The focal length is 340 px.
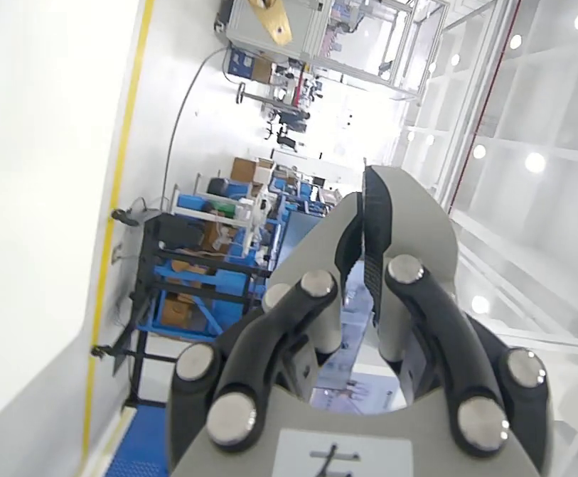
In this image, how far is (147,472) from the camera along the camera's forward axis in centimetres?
297.2

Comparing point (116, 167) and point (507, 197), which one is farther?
point (507, 197)

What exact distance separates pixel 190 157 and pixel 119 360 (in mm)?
1822

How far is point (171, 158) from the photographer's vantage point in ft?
9.243

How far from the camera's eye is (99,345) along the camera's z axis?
2589 mm

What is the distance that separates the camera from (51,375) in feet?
6.861

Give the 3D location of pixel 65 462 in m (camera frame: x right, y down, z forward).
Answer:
(-1.506, 1.516, 2.592)

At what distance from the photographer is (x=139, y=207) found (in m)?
2.538

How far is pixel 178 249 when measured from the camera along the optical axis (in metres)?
2.828

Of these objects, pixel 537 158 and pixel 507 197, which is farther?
pixel 507 197

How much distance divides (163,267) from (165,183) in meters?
0.672

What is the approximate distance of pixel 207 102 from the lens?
3.183 meters

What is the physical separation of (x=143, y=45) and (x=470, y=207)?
4.770m

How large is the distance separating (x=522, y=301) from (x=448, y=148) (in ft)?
9.212

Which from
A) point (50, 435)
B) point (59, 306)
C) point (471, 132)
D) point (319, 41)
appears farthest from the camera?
point (471, 132)

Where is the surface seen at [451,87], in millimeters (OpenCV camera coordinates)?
(3010, -2771, 5547)

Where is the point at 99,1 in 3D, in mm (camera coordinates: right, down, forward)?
(-230, -282, 394)

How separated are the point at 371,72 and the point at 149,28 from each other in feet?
6.400

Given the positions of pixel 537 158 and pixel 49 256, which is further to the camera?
pixel 537 158

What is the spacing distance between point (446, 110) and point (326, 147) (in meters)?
2.374

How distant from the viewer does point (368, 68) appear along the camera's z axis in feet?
9.787

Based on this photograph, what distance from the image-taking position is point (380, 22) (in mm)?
2820

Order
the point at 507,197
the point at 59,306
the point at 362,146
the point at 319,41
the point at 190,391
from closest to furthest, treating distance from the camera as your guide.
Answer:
the point at 190,391
the point at 59,306
the point at 319,41
the point at 507,197
the point at 362,146
